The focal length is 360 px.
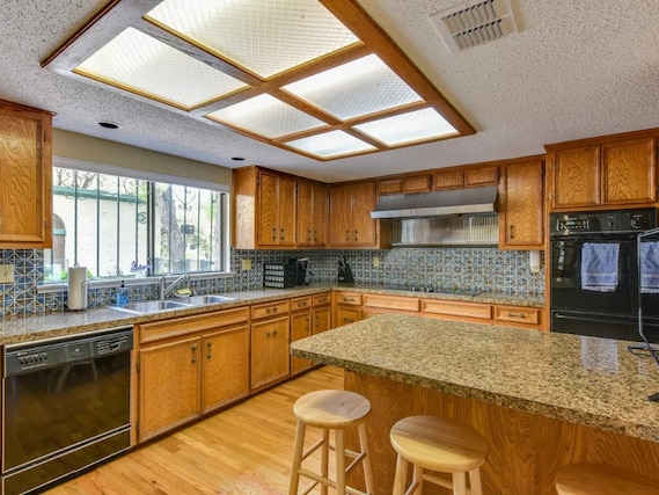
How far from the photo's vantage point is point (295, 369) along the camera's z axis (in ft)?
12.3

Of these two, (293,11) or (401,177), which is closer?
(293,11)

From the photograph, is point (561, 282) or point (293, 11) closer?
point (293, 11)

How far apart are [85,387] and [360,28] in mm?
2438

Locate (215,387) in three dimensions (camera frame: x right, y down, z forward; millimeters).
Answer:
(-928, 1144, 2917)

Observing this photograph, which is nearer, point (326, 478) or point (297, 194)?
point (326, 478)

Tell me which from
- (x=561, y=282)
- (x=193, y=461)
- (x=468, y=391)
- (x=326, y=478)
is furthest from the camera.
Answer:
(x=561, y=282)

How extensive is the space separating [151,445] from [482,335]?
229 cm

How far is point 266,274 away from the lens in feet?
13.7

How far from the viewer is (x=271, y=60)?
63.3 inches

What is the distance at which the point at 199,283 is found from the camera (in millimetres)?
3509

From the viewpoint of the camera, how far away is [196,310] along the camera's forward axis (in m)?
2.75

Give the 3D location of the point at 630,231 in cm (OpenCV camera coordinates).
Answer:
(222, -12, 267)

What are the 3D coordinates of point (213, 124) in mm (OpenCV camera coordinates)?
(-770, -815, 2370)

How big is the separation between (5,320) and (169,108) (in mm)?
1674

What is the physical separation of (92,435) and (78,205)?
5.48ft

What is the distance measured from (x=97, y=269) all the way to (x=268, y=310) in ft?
4.81

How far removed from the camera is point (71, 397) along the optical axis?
6.86ft

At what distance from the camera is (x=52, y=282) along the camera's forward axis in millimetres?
2582

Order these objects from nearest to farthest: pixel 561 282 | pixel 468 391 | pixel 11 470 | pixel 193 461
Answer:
pixel 468 391
pixel 11 470
pixel 193 461
pixel 561 282

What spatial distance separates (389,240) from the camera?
451 cm

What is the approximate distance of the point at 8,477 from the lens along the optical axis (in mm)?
1859

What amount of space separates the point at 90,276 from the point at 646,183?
14.1 feet
